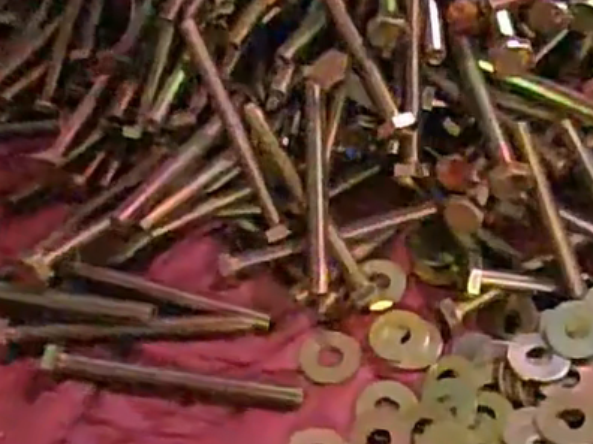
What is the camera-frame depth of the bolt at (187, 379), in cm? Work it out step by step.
Edge pixels: (40, 358), (300, 402)
Real span parallel to the image plane: about 10.5 cm
Span in the image = sqrt((300 - 40)^2 + (402 - 358)^2) = 264 px
Focal length: about 870 px
Depth = focal length * real span / span in the image = 870 * 10.5 / 264 = 34.6 cm
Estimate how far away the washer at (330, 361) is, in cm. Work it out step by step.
Edge pixels: (298, 358), (361, 358)
Real span parallel to the image plane: about 2.6 cm
Span in the image = 361 - 298 = 63 px
Depth = focal length * real span / span in the image = 870 * 2.6 / 63 = 35.9 cm
